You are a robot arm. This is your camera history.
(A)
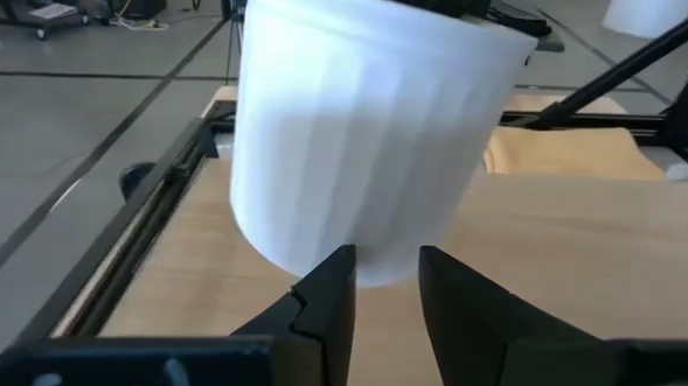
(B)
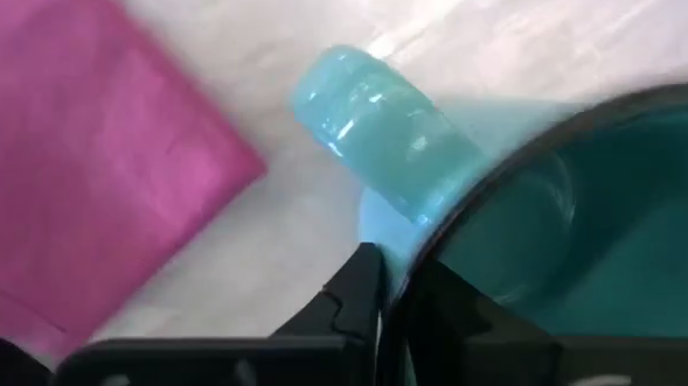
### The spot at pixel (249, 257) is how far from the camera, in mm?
197

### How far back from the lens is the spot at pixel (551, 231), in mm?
150

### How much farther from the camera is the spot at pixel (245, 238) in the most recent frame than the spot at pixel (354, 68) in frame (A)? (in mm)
100

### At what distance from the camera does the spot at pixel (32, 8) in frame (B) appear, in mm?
134

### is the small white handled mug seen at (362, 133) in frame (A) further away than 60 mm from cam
yes

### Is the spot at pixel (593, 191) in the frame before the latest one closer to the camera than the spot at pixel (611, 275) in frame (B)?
no

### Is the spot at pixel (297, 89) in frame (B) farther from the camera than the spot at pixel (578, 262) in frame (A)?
no

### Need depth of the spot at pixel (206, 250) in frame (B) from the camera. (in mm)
191

